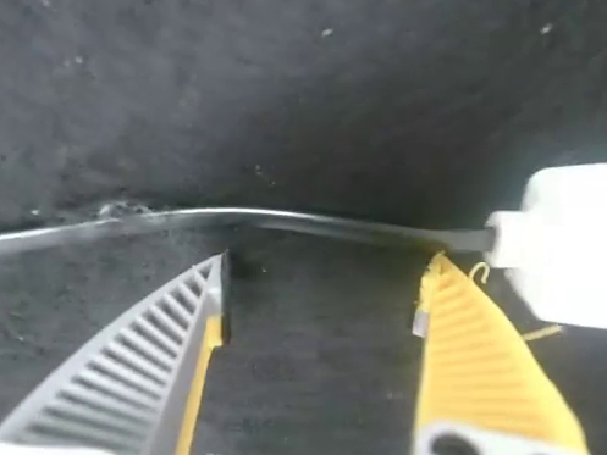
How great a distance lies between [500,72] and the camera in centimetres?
10.7

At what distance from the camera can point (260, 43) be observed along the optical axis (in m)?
0.10

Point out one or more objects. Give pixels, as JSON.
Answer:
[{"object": "thin black cable", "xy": [87, 226]}]

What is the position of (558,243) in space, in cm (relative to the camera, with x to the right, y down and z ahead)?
(4.9, 0.3, 11.0)

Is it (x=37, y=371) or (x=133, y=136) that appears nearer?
(x=133, y=136)

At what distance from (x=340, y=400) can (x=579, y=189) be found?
0.08 m

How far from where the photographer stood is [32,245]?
117mm

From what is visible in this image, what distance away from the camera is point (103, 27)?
0.10 m

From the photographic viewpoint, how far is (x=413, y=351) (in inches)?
5.43

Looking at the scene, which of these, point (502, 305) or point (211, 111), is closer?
point (211, 111)

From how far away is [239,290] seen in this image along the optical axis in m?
0.13

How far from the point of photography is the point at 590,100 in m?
0.11

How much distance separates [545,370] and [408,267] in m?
0.05

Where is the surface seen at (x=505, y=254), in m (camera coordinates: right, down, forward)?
(0.042, 0.005, 0.118)

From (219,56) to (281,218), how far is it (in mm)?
36

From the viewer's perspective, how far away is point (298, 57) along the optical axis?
0.337ft

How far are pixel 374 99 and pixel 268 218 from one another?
3.3 centimetres
